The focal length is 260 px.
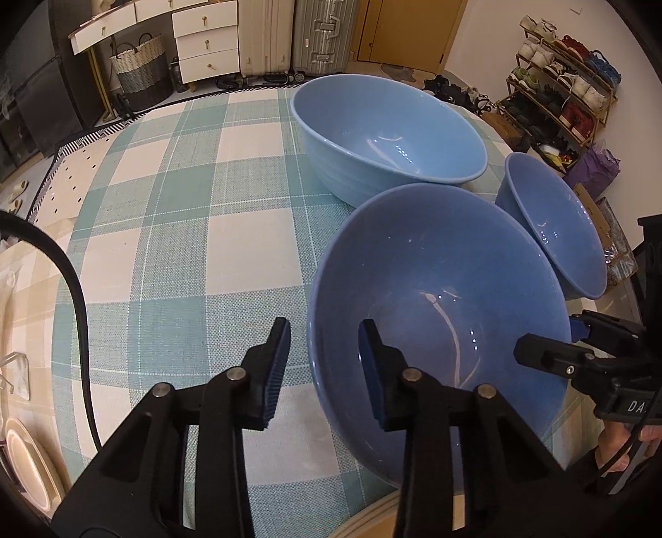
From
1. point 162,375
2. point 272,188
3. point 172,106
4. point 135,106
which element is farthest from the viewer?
point 135,106

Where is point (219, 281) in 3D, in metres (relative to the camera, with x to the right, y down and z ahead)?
(-0.095, 0.022, 0.221)

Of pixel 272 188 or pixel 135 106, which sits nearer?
pixel 272 188

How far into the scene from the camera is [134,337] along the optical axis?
18.2cm

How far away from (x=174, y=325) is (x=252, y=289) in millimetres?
82

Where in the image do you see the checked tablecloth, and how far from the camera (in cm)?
(166, 207), 25.5 cm

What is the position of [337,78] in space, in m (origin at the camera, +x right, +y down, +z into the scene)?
(0.018, -0.212, 0.245)

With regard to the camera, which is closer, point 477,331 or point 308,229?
point 477,331

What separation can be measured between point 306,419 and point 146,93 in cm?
206.8

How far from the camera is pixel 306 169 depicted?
30.2cm

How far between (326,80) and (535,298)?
12.10 inches

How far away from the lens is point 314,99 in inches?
9.34

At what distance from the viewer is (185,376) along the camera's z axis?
175 mm

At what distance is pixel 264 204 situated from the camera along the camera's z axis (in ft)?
0.882

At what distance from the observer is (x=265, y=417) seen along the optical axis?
0.216 feet

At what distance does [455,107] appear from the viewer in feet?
1.621

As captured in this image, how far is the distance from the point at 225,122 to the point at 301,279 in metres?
0.297

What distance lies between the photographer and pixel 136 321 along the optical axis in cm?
18.9
